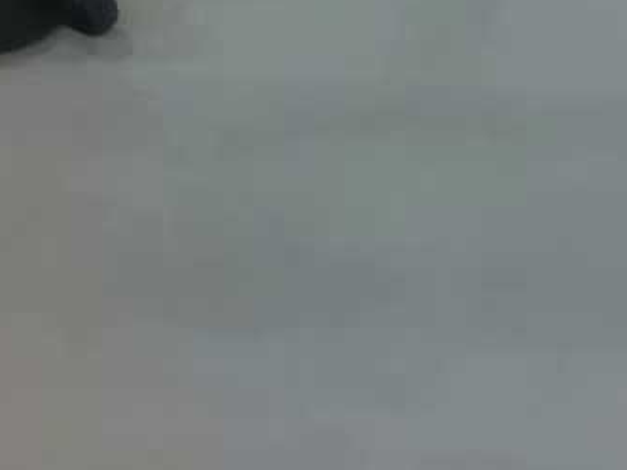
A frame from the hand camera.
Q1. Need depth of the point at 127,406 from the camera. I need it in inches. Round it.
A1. The depth is 20 inches.

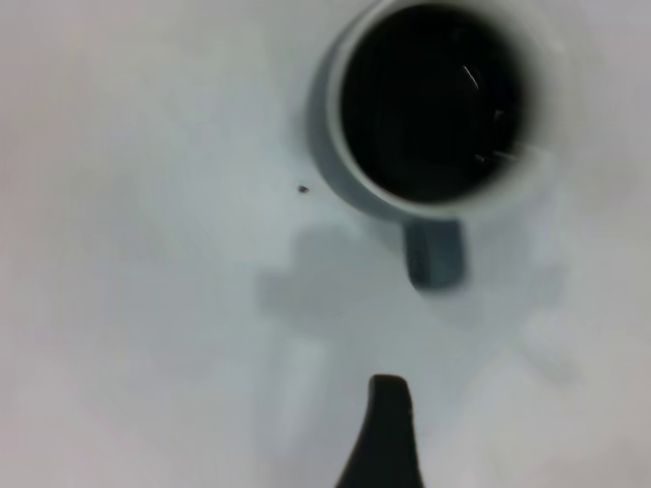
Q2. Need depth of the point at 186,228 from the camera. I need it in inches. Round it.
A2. The depth is 13 inches.

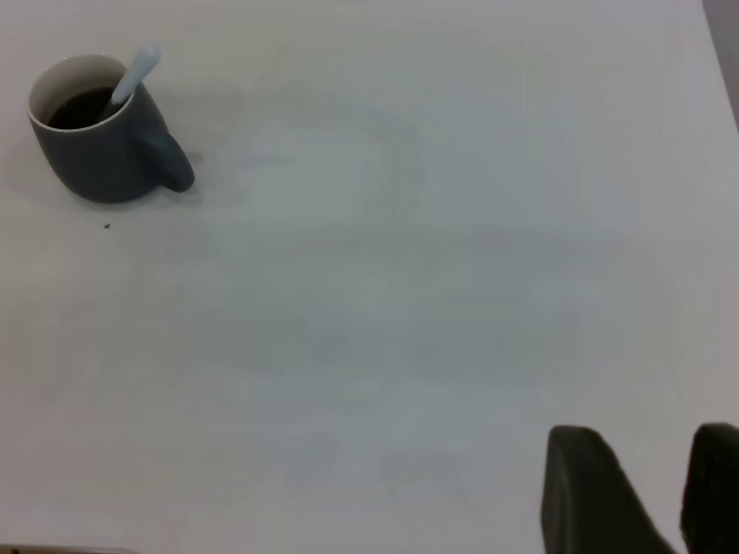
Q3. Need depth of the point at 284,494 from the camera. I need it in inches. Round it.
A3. The depth is 18 inches.

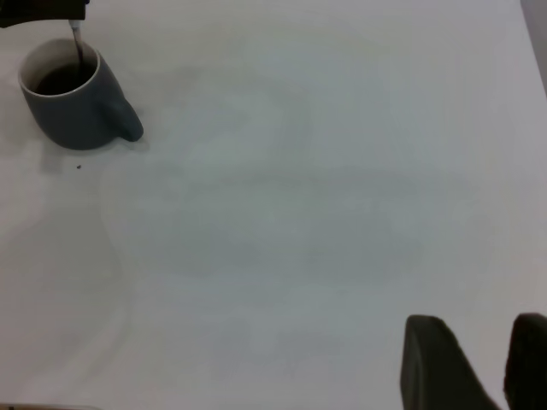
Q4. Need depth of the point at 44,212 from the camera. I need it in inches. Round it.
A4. The depth is 21 inches.

